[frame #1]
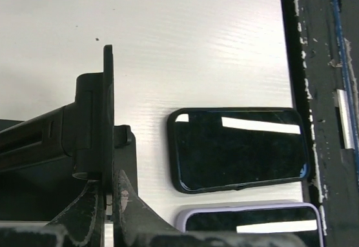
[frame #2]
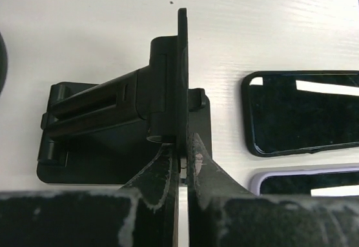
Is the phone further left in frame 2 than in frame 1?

no

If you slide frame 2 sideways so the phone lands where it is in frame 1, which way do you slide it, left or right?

left

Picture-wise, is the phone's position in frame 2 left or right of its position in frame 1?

right

